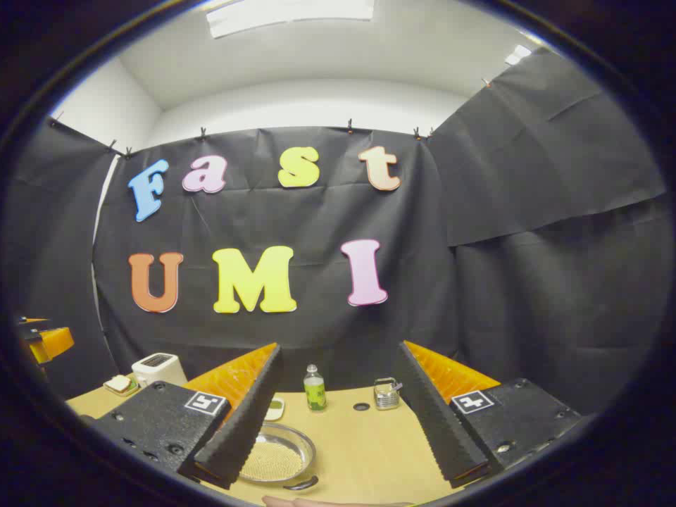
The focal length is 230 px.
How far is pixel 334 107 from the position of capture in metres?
1.20

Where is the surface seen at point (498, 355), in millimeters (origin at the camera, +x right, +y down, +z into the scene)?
(618, 434, 618)

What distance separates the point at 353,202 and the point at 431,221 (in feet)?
1.26

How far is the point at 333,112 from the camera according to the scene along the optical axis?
1183mm

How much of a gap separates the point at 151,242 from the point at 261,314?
2.135 feet

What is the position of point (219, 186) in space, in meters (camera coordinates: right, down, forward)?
(-0.568, -0.367, 0.942)

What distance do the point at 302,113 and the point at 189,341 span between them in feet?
5.09

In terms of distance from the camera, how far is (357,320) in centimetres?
91.2

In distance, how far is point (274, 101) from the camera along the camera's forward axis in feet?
3.79

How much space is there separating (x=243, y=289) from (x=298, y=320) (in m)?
0.28

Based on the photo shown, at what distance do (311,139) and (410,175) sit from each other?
0.56 m

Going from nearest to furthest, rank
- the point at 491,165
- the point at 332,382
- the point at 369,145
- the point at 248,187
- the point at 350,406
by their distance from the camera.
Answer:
the point at 350,406 → the point at 491,165 → the point at 332,382 → the point at 248,187 → the point at 369,145

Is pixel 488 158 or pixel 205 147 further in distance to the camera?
pixel 205 147

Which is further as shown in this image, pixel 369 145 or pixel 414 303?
pixel 369 145

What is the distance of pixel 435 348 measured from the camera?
0.90m

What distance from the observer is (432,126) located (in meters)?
1.21

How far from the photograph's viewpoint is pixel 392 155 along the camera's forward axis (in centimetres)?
108.6

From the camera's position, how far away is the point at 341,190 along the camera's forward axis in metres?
1.02

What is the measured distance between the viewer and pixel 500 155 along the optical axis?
653 mm

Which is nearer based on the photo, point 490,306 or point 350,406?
point 350,406

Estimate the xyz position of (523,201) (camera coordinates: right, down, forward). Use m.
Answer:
(0.655, -0.213, 0.580)

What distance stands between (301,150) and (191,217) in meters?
0.66

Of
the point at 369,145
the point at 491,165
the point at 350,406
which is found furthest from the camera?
the point at 369,145
